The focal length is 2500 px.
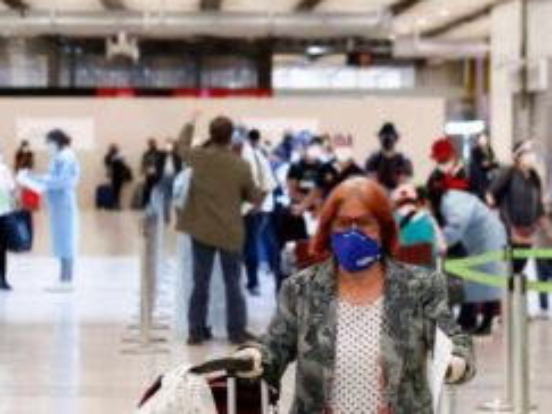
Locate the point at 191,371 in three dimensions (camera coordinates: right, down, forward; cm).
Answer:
(-24, 46, 703)

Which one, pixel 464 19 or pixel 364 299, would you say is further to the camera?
pixel 464 19

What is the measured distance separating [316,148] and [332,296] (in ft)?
68.6

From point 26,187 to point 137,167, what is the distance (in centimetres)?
2147

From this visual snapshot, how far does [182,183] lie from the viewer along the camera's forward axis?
773 inches

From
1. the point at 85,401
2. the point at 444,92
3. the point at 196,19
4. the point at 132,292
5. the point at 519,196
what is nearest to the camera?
the point at 85,401

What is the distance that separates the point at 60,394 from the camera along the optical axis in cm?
1602

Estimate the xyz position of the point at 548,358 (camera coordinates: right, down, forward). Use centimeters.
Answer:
(203, 112, 1854)

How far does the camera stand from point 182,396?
6811 millimetres

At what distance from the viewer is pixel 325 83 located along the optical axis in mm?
68703

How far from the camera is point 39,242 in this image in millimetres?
38582

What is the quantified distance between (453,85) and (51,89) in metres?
15.1

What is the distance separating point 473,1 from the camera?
43.8m

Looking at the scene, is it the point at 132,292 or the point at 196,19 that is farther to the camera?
the point at 196,19

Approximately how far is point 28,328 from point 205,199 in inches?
132

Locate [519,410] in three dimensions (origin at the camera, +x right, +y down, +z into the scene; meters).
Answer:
(1.28, 1.07, 13.10)

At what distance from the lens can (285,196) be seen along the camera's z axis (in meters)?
25.7

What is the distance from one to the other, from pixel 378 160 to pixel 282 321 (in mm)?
17287

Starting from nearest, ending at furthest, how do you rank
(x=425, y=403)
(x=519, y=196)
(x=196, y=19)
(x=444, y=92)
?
(x=425, y=403) → (x=519, y=196) → (x=196, y=19) → (x=444, y=92)

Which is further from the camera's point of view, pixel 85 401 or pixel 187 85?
pixel 187 85

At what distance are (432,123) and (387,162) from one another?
83.4ft

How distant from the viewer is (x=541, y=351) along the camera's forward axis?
1914 centimetres

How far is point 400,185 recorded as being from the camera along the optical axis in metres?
19.5
